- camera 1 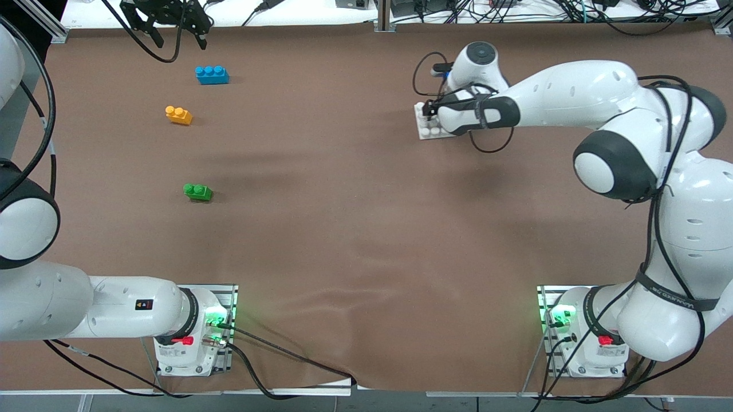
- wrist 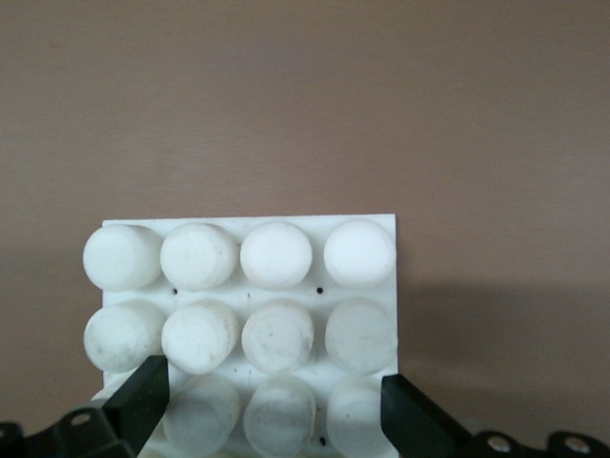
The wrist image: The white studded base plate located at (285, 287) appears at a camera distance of 138mm.
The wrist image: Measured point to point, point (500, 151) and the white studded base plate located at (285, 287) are 107mm apart.
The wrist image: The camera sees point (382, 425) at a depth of 128mm.
